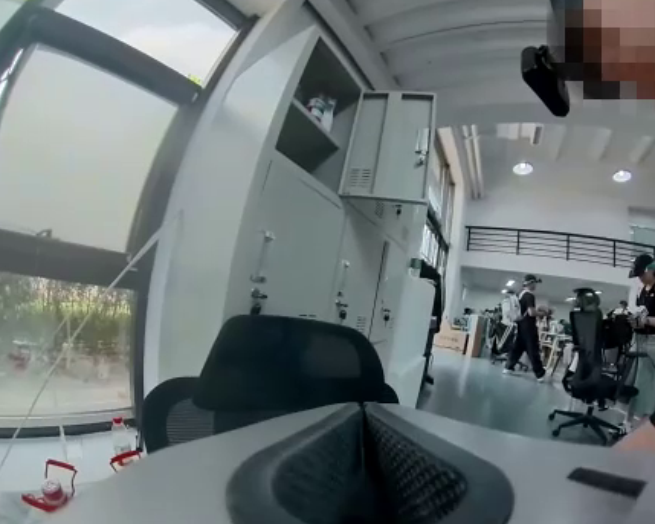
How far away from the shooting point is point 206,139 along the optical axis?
751mm

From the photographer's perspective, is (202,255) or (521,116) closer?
(202,255)

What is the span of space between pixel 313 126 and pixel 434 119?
38.9 cm

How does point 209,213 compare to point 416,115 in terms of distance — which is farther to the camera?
point 416,115

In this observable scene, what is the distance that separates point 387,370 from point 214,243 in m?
1.003

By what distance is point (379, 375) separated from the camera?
0.441 meters

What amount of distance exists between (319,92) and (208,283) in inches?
28.99

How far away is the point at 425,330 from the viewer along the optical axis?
4.706 feet

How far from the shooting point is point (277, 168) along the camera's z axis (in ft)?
1.662

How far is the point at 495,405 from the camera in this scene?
5.504ft

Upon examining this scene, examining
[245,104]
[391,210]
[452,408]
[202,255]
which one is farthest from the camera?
[452,408]

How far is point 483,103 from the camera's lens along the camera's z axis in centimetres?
137.8

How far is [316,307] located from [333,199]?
12.32 inches

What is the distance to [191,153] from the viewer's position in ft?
2.786

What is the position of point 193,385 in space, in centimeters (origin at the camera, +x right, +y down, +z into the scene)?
(-25.2, 21.5, 36.4)

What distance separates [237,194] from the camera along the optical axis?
47.8 centimetres

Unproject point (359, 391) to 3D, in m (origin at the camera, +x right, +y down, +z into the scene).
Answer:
(0.062, 0.272, 0.435)

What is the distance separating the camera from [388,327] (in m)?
1.031

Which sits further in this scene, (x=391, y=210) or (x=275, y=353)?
(x=391, y=210)

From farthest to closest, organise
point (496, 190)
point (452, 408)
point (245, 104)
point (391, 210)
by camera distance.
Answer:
point (496, 190) → point (452, 408) → point (391, 210) → point (245, 104)

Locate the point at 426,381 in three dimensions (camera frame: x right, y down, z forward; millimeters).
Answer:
(1084, 1326, 2201)

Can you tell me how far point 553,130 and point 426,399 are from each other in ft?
19.906

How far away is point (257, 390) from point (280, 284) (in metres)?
0.235
